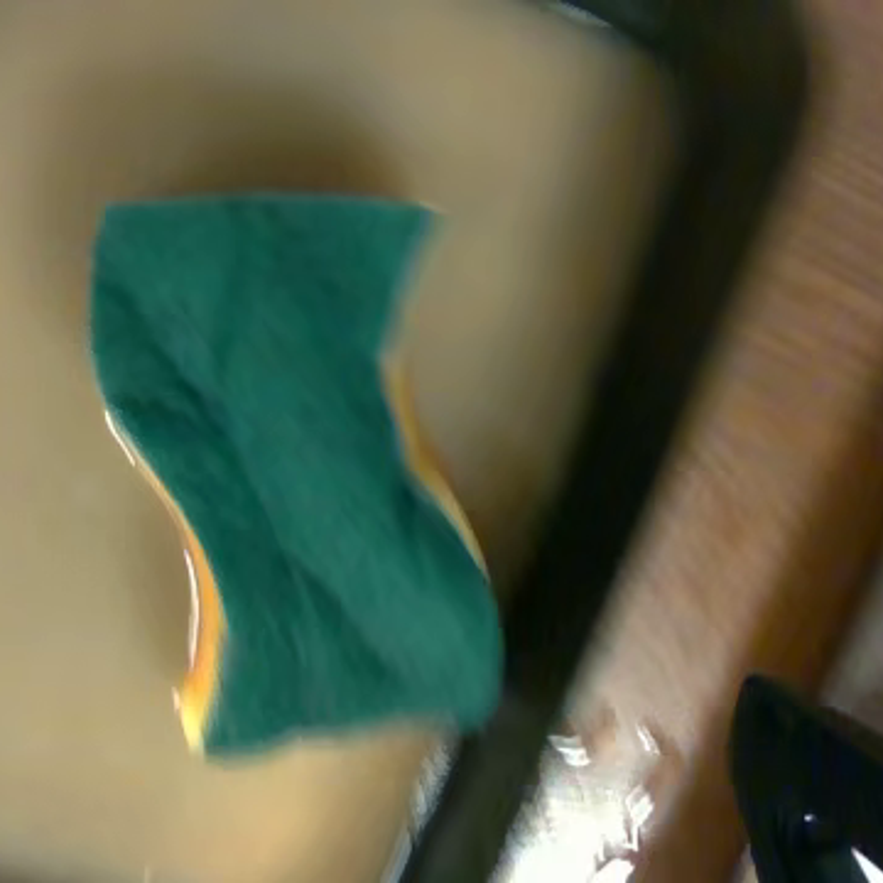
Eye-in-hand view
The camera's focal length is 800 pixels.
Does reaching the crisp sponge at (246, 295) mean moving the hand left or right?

My answer: left.

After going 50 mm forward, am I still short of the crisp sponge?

yep

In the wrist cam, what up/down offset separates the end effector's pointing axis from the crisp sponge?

Shift 29 mm up to line up.

